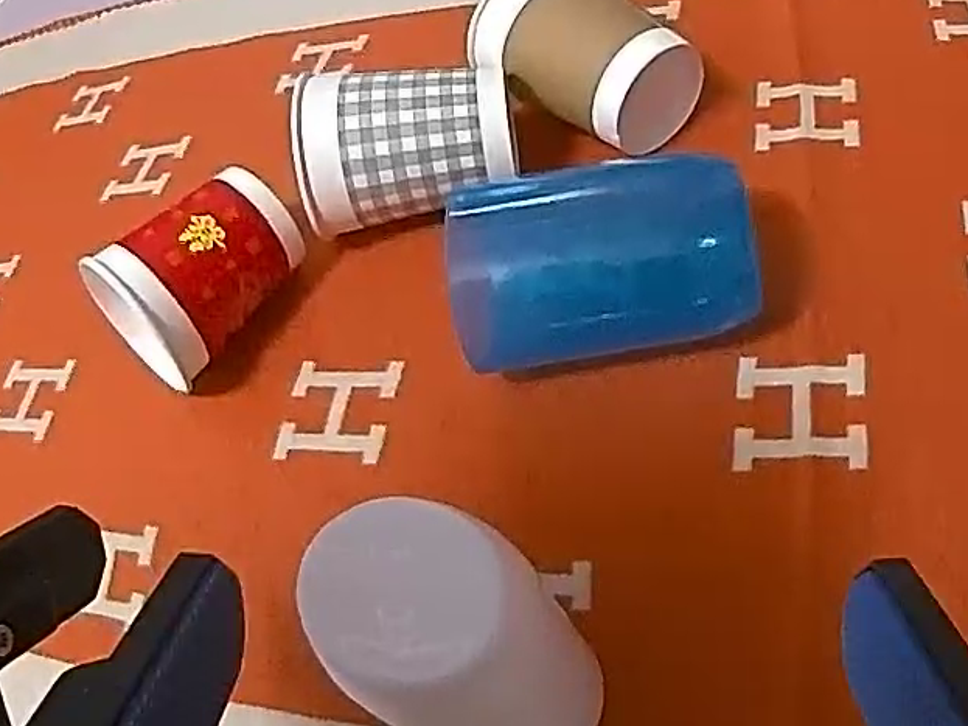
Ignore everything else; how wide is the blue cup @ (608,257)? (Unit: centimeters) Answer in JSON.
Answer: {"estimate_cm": 6.8}
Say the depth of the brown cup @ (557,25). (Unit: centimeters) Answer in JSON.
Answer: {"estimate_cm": 40.4}
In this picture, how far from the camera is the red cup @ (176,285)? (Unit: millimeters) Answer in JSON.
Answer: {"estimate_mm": 369}
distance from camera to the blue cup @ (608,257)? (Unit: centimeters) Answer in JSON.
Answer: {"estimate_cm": 32.7}
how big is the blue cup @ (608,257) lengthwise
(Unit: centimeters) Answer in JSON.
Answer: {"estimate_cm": 10.7}
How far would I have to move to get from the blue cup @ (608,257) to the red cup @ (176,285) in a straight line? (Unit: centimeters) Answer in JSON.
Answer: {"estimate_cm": 17.7}
